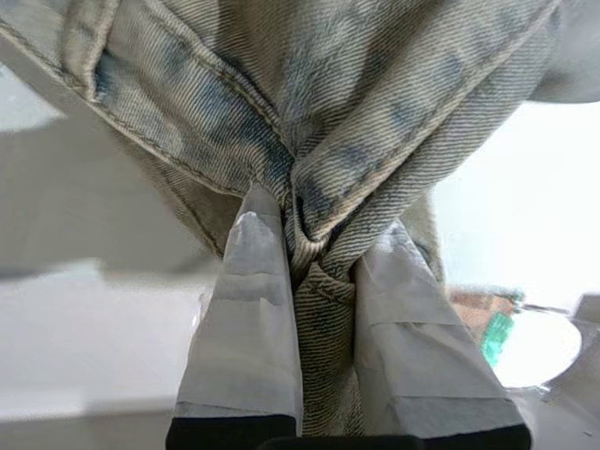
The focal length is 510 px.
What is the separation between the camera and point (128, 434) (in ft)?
1.55

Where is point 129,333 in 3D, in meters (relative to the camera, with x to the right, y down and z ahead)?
(-0.164, 0.105, 0.479)

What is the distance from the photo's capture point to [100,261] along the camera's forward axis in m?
0.44

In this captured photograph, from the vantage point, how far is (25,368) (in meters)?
0.44

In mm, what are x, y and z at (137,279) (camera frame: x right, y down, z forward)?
(-152, 52, 464)

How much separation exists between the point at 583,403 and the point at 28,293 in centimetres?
73.6

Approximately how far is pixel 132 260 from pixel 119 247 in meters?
0.02

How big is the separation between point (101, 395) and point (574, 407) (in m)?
0.63

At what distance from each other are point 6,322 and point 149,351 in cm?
13.5

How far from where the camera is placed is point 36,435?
1.438ft

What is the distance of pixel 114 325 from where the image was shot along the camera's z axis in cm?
46.9

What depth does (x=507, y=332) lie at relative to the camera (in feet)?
2.10

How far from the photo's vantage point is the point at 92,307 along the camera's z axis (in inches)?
17.83

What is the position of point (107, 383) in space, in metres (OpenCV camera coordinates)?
(-0.189, 0.155, 0.483)

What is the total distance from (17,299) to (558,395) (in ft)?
2.35

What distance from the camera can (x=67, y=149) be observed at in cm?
36.8

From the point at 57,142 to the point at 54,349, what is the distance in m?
0.20

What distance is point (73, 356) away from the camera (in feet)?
1.51
